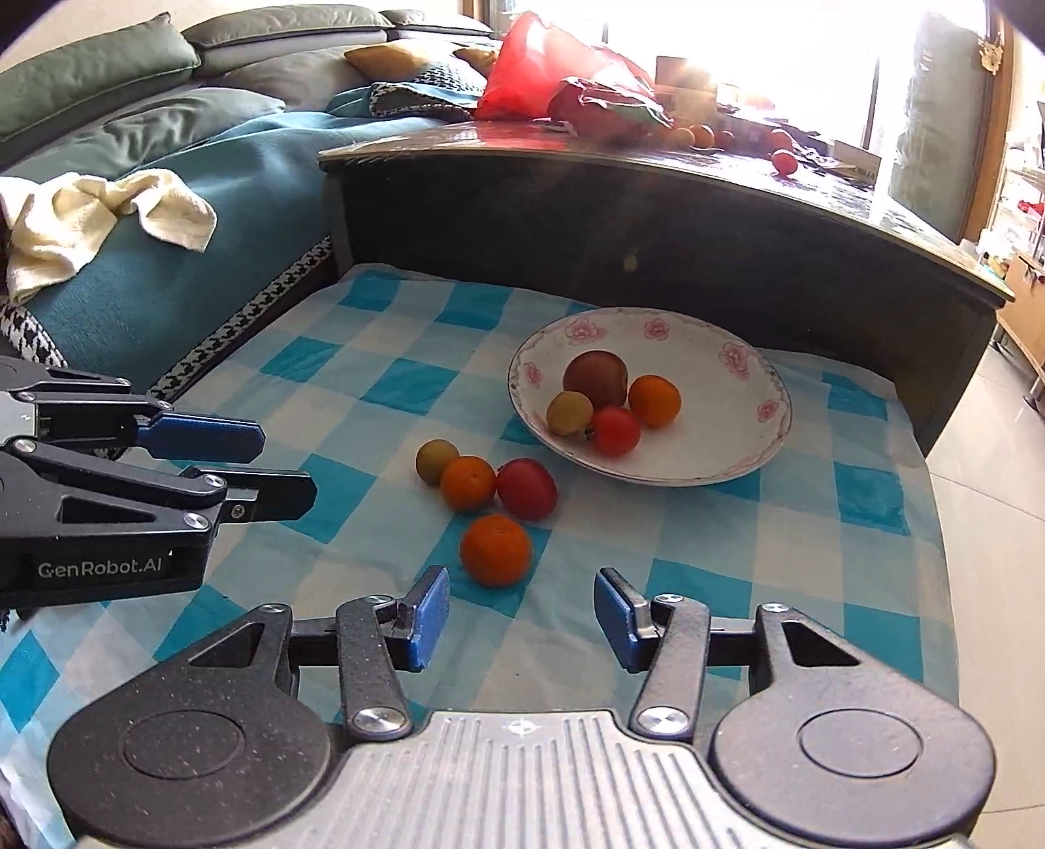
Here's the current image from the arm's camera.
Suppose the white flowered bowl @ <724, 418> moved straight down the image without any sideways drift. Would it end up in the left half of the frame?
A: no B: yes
A: no

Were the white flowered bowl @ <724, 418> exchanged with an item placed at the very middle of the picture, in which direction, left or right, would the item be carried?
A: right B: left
A: right

